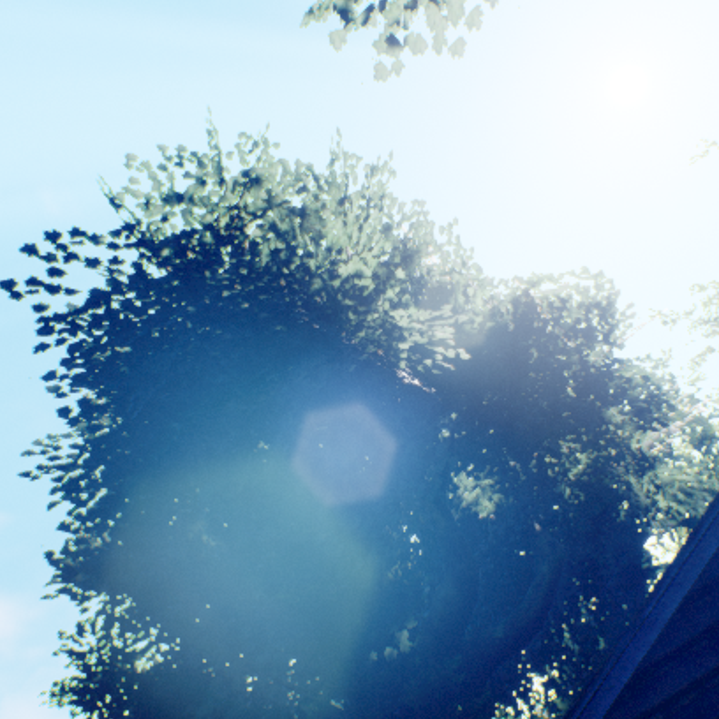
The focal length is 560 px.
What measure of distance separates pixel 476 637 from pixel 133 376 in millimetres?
14247

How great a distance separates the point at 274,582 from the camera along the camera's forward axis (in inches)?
733

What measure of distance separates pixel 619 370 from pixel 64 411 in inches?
679

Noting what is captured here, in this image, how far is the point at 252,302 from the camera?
15.7m

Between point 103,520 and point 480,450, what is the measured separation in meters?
15.2

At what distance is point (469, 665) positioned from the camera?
18701 mm

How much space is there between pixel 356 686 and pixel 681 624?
15049mm

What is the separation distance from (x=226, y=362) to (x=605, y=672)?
8.85m

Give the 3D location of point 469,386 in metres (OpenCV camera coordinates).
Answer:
(3.68, 0.91, 18.40)

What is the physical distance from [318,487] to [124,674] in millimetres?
14328

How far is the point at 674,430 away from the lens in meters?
17.6

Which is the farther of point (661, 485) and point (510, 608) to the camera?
point (510, 608)

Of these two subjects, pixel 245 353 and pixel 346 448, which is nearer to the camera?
pixel 245 353

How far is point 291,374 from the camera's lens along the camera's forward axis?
11989mm

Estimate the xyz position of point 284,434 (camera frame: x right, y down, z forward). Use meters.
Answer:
(-1.92, 1.97, 14.95)

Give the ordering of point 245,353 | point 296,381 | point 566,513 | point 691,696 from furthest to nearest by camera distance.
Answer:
1. point 566,513
2. point 245,353
3. point 296,381
4. point 691,696

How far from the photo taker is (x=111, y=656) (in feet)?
76.2

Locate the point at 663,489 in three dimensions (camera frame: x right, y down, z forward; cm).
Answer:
(998, 425, 1760)

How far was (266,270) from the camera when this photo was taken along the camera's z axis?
11.5m

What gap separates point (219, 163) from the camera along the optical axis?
18.9 m

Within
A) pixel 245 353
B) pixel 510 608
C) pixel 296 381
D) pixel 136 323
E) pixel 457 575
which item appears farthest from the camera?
pixel 510 608

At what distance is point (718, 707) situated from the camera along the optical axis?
4.23 m

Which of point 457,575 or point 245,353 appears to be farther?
point 457,575
